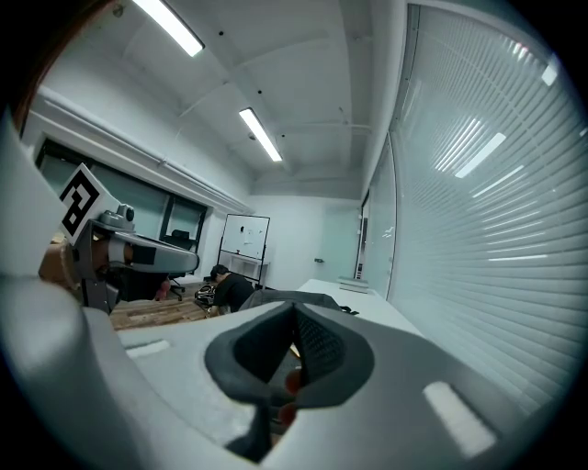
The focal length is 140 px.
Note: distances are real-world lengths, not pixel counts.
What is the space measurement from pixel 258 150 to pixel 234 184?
1.120m

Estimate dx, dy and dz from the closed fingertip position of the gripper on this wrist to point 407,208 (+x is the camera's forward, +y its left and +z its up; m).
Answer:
(0.632, -0.721, 0.214)

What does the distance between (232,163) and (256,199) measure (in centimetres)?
122.0

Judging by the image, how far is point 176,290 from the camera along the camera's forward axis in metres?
1.987

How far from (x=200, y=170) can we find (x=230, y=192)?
994 mm

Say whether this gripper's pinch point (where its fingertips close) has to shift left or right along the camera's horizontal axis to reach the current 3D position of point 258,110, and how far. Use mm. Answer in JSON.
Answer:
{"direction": "left", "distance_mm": 654}

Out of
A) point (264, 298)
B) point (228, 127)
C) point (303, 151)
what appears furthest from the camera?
point (303, 151)

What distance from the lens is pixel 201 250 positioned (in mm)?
3124

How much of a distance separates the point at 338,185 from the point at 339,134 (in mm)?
1240

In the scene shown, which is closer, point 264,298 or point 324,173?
point 264,298

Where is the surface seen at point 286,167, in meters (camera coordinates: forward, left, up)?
(3.549, 0.250, 1.808)

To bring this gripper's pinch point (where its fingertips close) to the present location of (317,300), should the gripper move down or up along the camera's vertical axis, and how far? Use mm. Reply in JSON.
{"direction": "down", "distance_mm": 210}

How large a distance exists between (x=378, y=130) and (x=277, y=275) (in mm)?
3409

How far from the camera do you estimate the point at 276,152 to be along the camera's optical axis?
2.489 metres

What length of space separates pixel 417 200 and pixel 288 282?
3048mm

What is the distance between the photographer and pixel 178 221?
2654 mm

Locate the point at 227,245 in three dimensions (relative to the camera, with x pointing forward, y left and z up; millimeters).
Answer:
(3216, 1676, -285)

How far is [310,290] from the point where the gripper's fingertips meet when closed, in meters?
0.906

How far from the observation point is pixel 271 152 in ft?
8.176

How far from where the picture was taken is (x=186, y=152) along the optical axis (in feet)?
6.953

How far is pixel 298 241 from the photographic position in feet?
10.924

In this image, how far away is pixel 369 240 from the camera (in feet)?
5.781

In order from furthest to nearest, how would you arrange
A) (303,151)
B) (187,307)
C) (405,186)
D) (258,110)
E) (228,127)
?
(303,151) → (228,127) → (258,110) → (187,307) → (405,186)

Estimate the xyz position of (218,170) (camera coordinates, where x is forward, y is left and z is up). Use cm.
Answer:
(295.6, 188.0, 155.6)

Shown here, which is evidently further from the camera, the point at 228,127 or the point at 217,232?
the point at 217,232

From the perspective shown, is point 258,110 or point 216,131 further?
point 216,131

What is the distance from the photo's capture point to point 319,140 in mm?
2770
